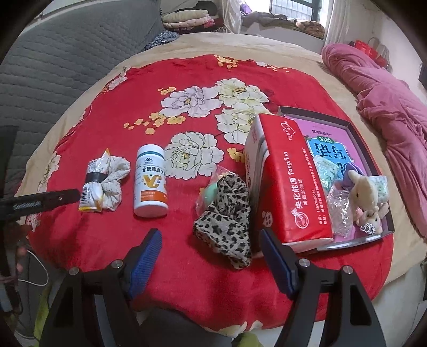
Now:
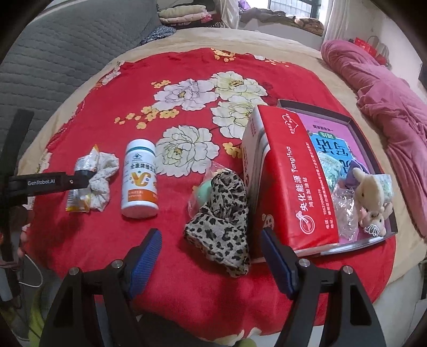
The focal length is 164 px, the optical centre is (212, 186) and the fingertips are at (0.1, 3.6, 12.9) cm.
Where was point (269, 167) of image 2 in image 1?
[268, 170]
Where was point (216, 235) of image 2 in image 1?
[222, 230]
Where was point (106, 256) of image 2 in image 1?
[117, 253]
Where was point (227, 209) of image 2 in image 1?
[231, 207]
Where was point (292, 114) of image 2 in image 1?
[290, 122]
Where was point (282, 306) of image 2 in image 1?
[283, 300]
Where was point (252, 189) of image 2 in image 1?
[253, 190]
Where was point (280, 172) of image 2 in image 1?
[278, 175]
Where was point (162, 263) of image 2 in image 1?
[172, 257]
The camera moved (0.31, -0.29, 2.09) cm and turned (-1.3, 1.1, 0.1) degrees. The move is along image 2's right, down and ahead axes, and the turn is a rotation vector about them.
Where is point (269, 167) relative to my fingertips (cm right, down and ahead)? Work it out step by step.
In image 1: (268, 170)
Lens distortion: small
Corrected for the turn = (268, 170) rotated by (1.3, -1.1, -0.1) degrees = (265, 166)
Disparity in x = 265 - 269 = -4 px, too small to triangulate
Depth by eye ≈ 14.6 cm
Right of the camera ≈ 5.3 cm
Down from the camera ≈ -1.8 cm
Offset = (right, down, depth) - fingertips = (5.3, -1.8, 14.6) - (0.1, 3.6, 12.9) = (5.2, -5.4, 1.7) cm
Would the fingertips close on that exact spot? no
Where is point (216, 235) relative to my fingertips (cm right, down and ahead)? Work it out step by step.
In image 1: (222, 230)
Lens distortion: small
Corrected for the turn = (222, 230) rotated by (1.3, -1.1, -0.1) degrees = (219, 226)
Disparity in y = 226 - 235 = -9 px, too small to triangulate
Depth by eye ≈ 13.9 cm
Right of the camera = (x - centre x) * depth / focal length = (216 - 212) * 13.9 / 164 = 0.3 cm
Down from the camera = (y - centre y) * depth / focal length = (235 - 186) * 13.9 / 164 = 4.2 cm
Offset = (right, down, depth) - fingertips = (0.3, 4.2, 13.9) - (0.1, 3.6, 12.9) = (0.2, 0.6, 1.0) cm
Would the fingertips close on that exact spot? maybe
